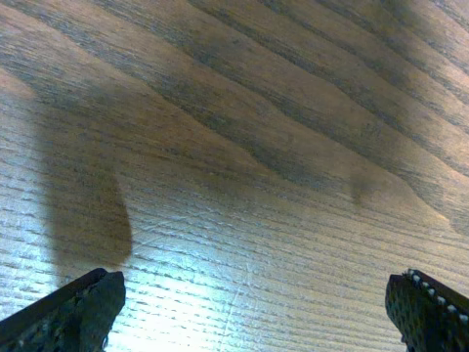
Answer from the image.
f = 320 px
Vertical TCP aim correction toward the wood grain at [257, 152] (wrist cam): Up
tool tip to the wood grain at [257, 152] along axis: 31 millimetres
